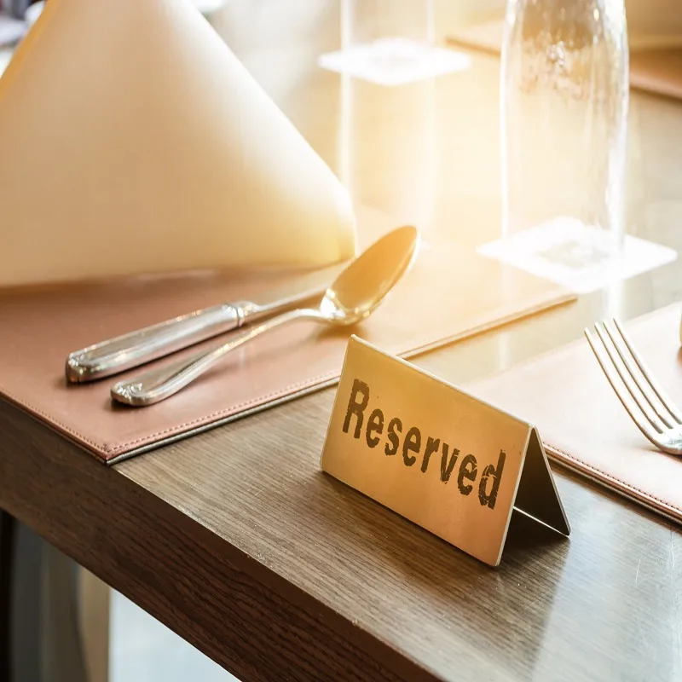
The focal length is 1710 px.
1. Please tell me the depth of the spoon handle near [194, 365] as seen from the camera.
Depth: 83.9 centimeters.
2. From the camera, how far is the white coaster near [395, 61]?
The depth is 149.6 centimeters.
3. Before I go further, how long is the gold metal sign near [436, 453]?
Roughly 11.5 centimeters.
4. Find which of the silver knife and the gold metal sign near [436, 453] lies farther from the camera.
The silver knife is more distant.
